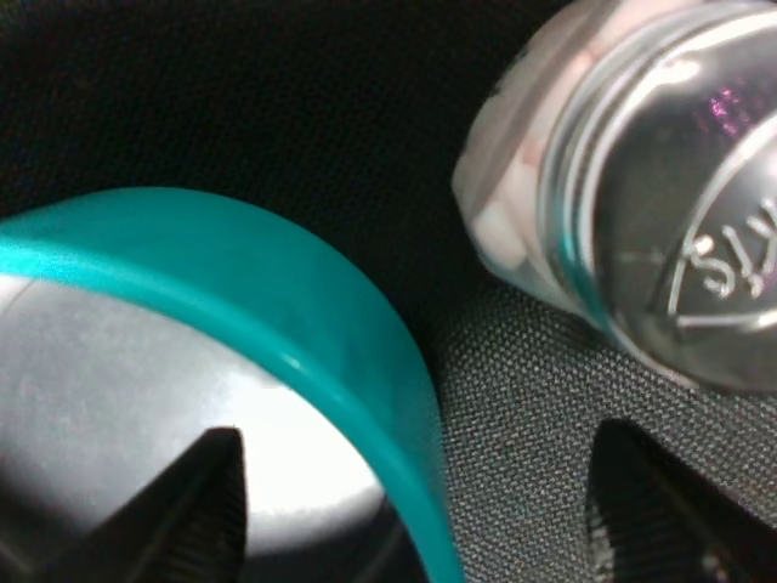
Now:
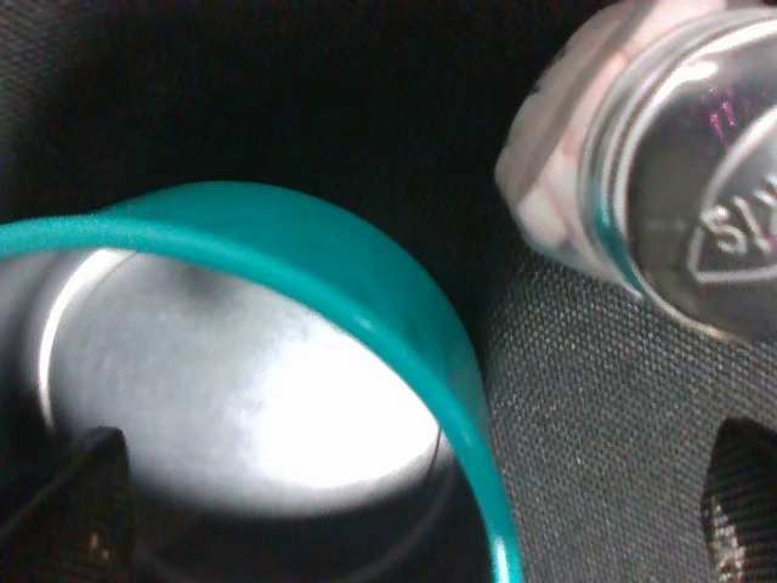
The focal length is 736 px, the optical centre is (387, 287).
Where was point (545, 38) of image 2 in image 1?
[507, 36]
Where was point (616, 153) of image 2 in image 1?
[580, 168]
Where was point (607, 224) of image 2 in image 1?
[571, 253]
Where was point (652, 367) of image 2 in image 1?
[620, 391]
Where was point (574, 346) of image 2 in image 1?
[538, 369]
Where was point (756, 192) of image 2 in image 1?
[750, 220]
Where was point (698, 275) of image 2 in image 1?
[679, 318]
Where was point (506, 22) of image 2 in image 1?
[465, 17]
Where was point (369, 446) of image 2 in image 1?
[316, 477]
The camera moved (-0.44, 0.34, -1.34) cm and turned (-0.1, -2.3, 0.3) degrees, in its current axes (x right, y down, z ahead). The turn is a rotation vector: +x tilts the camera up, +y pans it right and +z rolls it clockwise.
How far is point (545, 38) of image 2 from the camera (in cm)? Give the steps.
Match in image 1: (507, 36)
Lens distortion: small
With the camera's turn undone = (507, 36) rotated by (0.1, 2.3, -0.3) degrees = (536, 32)
Disparity in x = 536 - 545 = -9 px, too small to triangulate
Depth by eye: about 14.3 cm
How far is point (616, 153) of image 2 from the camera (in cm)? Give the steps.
Match in image 1: (580, 168)
Lens distortion: small
With the camera's turn undone = (580, 168) rotated by (0.1, 2.3, -0.3) degrees = (611, 164)
Disparity in y = 164 - 153 = 11 px
Pixels from centre = 164 - 287 = -123 px
Depth = (focal length * move down - pixels from centre * move ahead) / disparity = (736 * 0.34 - (-123) * (-1.34)) / 11 = (250.24 - 164.82) / 11 = 85.42 / 11 = 7.8 cm
